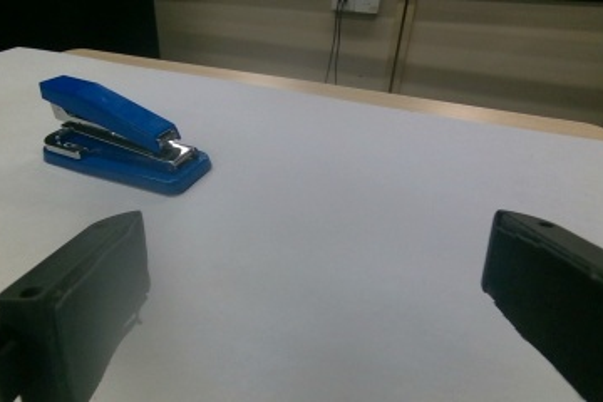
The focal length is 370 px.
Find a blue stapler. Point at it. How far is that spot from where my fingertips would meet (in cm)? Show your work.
Where the fingertips would meet: at (311, 221), depth ≈ 11.2 cm
Blue stapler: at (114, 143), depth ≈ 26.4 cm
Ahead = object depth − fingertip depth = 26.4 − 11.2 = 15.2 cm
Right of the fingertips ≈ -13.1 cm
Down from the fingertips ≈ -4.8 cm
Straight-line distance = √(ahead² + right² + down²) = √(15.2² + (-13.1)² + (-4.8)²) = 20.6 cm
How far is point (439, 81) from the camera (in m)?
1.370
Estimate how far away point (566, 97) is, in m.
1.241
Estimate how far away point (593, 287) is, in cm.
6.5
